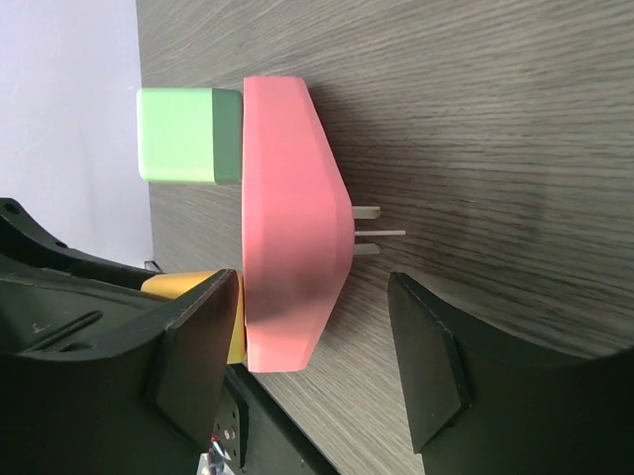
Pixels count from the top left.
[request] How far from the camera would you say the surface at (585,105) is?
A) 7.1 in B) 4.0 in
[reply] B) 4.0 in
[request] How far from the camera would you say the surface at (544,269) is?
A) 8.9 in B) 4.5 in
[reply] B) 4.5 in
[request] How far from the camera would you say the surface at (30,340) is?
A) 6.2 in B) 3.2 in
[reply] A) 6.2 in
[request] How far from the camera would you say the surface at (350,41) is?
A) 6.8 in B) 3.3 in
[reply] A) 6.8 in
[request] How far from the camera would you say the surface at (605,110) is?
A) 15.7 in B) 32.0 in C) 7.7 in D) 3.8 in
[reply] D) 3.8 in
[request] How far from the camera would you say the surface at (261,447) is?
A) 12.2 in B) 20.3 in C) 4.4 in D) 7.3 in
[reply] A) 12.2 in
